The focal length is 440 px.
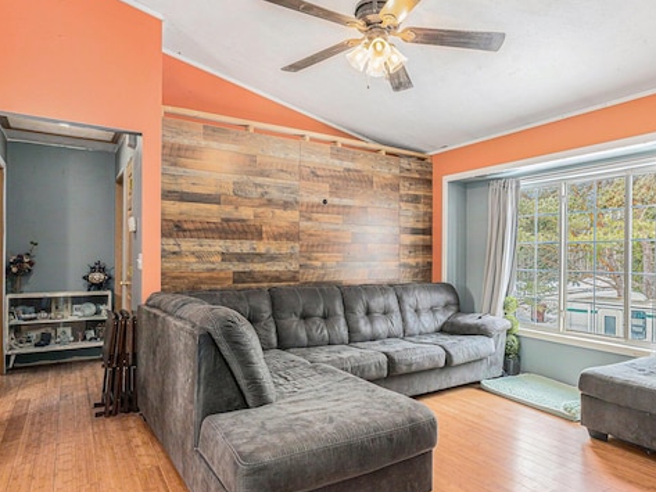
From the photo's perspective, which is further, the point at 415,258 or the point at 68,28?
the point at 415,258

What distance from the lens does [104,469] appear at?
270cm

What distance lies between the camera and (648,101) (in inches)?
125

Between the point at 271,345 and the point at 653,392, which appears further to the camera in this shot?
the point at 271,345

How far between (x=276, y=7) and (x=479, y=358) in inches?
137

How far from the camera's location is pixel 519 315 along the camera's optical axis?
4.69 m

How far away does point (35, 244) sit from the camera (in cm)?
567

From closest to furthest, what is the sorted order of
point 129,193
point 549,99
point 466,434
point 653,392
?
point 653,392 → point 466,434 → point 549,99 → point 129,193

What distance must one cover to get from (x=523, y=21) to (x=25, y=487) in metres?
4.04

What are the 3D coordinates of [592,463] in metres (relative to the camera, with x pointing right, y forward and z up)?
(1.69, 2.56, -1.39)

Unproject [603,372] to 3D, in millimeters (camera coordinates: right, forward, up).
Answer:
(1960, 2870, -896)

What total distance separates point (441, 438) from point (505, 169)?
2761mm

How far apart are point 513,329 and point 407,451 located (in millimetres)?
3026

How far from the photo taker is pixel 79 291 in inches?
229

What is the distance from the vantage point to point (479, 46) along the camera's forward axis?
2396 mm

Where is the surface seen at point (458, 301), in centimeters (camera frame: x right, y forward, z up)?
(155, 497, -66)

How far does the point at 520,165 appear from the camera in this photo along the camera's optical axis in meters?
4.19

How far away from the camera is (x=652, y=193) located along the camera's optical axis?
11.6 feet

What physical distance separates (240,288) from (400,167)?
93.6 inches

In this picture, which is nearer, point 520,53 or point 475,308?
point 520,53

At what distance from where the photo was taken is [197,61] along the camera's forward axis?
15.0 ft

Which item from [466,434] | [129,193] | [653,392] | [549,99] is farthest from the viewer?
[129,193]

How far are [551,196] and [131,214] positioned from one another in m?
4.32
